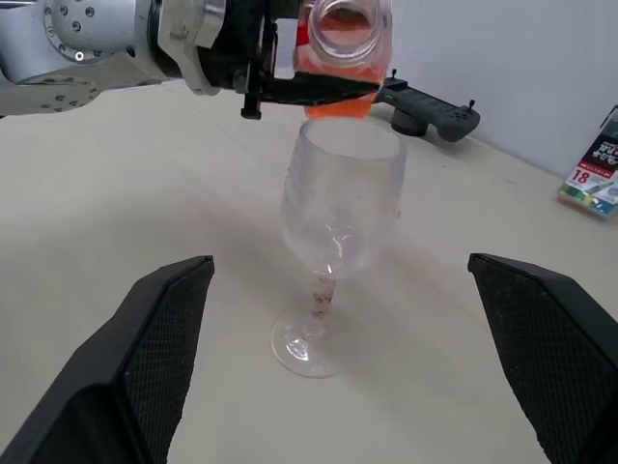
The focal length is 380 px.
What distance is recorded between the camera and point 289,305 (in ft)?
1.052

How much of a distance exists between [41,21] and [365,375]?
0.308 m

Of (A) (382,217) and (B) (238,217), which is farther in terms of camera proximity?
(B) (238,217)

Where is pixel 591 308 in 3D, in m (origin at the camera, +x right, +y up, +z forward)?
(0.052, -0.014, 0.069)

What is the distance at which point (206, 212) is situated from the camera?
405 mm

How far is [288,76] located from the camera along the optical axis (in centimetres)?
23.1

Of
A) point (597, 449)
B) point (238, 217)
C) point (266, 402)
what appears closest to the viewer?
point (597, 449)

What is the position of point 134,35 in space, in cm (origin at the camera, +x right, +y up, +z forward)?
(-9.6, 11.2, 21.4)

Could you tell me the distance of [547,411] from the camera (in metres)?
0.072

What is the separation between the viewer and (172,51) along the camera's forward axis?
19.2 centimetres

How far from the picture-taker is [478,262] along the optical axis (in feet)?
0.331

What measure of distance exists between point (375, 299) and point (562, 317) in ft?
0.893

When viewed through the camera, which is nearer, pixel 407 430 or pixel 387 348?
pixel 407 430

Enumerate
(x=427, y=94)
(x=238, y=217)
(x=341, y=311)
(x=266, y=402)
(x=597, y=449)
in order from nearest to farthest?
(x=597, y=449)
(x=266, y=402)
(x=341, y=311)
(x=238, y=217)
(x=427, y=94)

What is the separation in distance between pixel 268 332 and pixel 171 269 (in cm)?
22.3

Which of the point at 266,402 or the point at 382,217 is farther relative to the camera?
the point at 266,402

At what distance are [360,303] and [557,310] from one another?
0.869 ft

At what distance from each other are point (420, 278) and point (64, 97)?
12.79 inches

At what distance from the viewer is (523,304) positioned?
8.0 centimetres

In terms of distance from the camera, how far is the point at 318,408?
0.836ft

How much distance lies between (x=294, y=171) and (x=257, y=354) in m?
0.147

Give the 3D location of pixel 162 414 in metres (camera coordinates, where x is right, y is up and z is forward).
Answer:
(-0.026, -0.033, 0.069)

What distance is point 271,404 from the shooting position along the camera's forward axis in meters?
0.253
